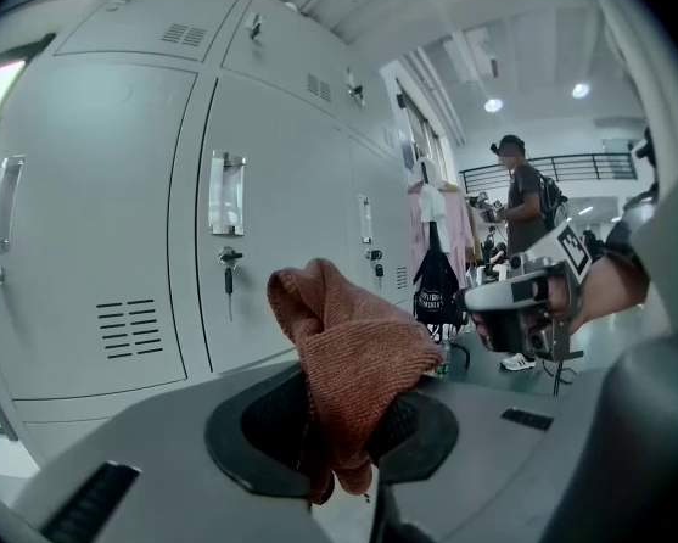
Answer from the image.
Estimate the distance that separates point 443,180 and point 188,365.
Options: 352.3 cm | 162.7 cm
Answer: 162.7 cm
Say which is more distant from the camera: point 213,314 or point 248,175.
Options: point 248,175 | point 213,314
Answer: point 248,175
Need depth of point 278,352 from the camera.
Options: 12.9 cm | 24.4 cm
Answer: 24.4 cm
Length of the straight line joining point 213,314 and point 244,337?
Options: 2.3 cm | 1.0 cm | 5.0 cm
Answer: 5.0 cm
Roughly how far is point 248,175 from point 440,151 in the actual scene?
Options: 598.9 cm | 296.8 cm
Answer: 598.9 cm
